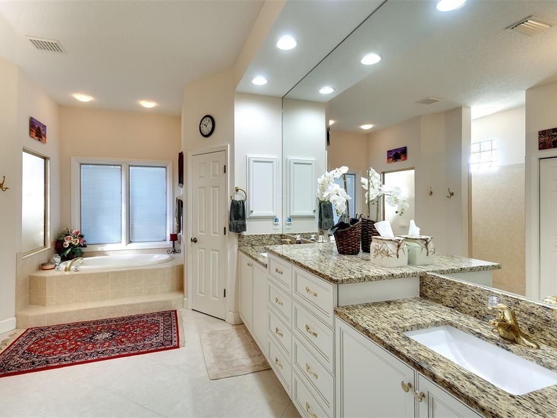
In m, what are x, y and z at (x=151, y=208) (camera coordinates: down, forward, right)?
(-0.01, 4.93, -2.14)

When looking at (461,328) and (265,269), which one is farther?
(265,269)

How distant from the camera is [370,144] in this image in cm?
174

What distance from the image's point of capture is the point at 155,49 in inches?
111

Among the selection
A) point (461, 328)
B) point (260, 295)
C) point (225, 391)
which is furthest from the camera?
point (260, 295)

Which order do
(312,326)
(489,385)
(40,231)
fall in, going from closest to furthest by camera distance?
1. (489,385)
2. (312,326)
3. (40,231)

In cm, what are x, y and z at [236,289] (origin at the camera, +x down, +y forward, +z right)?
(88, 321, -46)

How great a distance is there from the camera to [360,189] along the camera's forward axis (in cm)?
191

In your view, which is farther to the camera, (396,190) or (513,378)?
(396,190)

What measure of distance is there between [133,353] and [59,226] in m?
2.76

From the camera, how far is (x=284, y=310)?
1.89 m

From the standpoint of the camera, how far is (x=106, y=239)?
15.3 ft

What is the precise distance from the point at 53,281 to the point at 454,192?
4.13 metres

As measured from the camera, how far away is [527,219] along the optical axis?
37.1 inches

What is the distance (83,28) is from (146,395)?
9.66 ft

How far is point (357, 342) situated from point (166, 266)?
3.32m

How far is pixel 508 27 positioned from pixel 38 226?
4858 mm

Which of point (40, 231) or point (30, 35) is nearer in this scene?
point (30, 35)

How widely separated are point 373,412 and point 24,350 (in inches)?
121

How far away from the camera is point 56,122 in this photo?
425 cm

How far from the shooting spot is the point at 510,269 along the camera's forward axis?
1041 mm

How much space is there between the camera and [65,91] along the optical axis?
384cm

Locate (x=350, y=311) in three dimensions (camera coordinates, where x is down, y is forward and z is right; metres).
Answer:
(0.44, 1.25, 0.31)
